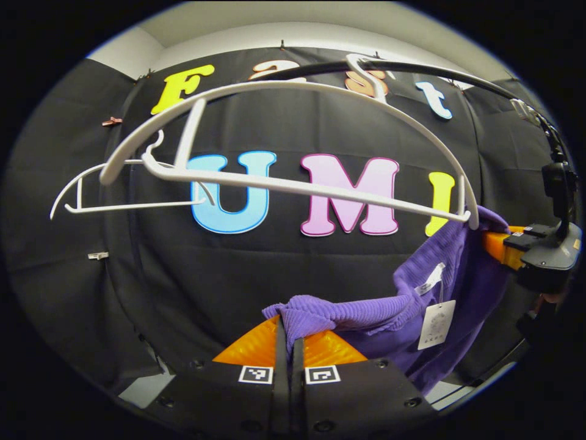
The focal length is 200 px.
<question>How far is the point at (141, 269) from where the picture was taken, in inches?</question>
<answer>Roughly 23.0 inches from the viewpoint.</answer>
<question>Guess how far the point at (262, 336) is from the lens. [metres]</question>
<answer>0.100 metres.</answer>
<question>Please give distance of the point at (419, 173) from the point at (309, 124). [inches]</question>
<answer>Around 16.8 inches.</answer>
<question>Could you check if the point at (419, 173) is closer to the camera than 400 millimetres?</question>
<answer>No.</answer>
